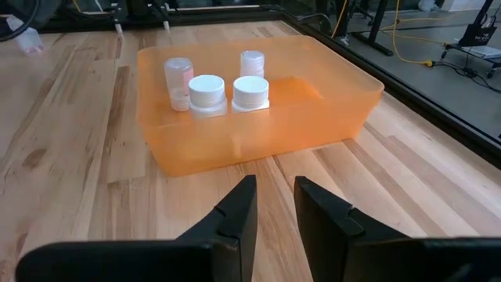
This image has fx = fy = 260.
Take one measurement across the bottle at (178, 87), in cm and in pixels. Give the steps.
Physical span ≈ 6.7 cm
Endpoints: (178, 57), (178, 110)
Apparent span = 110 - 57 = 53 px
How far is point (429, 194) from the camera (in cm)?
24.5
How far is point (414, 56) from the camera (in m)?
2.760
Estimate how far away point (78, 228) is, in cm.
20.6
